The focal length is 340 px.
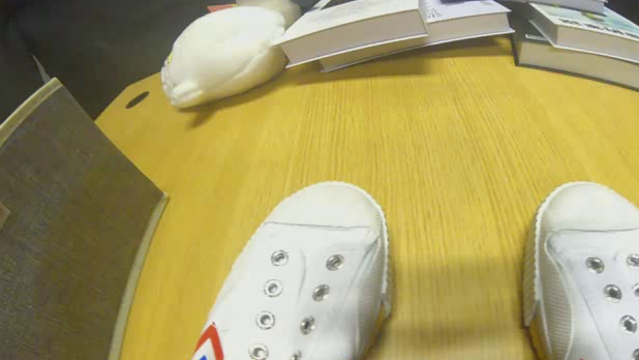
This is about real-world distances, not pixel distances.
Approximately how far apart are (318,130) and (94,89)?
34.05 inches

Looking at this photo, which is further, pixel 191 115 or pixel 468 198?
pixel 191 115

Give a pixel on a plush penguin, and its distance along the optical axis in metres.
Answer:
(234,33), 0.364 metres

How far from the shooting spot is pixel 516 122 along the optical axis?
244 mm

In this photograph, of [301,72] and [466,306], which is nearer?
[466,306]

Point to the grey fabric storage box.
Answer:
[32, 271]

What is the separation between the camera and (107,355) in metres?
0.187

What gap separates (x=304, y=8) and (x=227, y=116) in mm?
228

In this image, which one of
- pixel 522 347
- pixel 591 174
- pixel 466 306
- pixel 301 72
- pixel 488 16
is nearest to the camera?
pixel 522 347

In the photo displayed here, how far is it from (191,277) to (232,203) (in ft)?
0.255

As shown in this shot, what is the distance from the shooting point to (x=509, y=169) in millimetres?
214

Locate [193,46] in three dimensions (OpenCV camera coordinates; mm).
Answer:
(-152, -195, 368)

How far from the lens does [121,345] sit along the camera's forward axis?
0.670 ft

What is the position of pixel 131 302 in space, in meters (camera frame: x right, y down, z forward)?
(-0.158, 0.106, 0.232)

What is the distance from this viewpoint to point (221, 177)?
1.011ft

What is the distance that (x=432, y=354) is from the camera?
0.471 ft

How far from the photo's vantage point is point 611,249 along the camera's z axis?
107 mm

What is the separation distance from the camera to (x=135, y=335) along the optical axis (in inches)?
8.20

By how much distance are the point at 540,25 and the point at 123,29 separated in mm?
858
